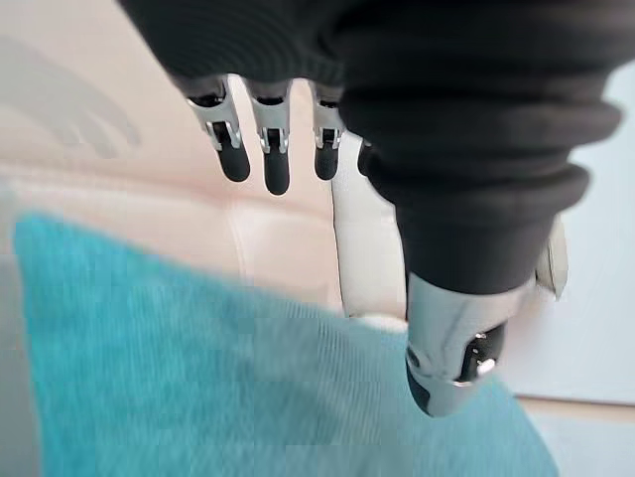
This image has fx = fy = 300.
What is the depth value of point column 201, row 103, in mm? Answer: The depth is 121 millimetres.
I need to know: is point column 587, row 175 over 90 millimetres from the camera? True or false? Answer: false
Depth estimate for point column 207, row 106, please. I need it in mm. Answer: Maybe 125 millimetres.
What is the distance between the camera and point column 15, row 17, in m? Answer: Approximately 0.136 metres.
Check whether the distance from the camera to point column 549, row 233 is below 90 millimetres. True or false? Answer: true
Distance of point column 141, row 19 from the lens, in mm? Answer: 64 millimetres from the camera.
